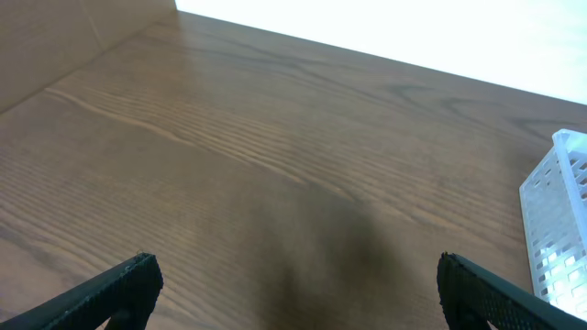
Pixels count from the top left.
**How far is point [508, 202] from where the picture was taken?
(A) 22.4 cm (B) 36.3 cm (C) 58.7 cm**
(B) 36.3 cm

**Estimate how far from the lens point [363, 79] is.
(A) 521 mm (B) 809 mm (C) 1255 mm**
(A) 521 mm

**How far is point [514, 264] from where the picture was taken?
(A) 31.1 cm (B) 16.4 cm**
(A) 31.1 cm

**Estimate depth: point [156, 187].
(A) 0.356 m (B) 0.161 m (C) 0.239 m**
(A) 0.356 m

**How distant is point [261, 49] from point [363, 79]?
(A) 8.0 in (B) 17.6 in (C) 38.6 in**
(A) 8.0 in

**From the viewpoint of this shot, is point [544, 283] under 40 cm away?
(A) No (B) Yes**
(B) Yes

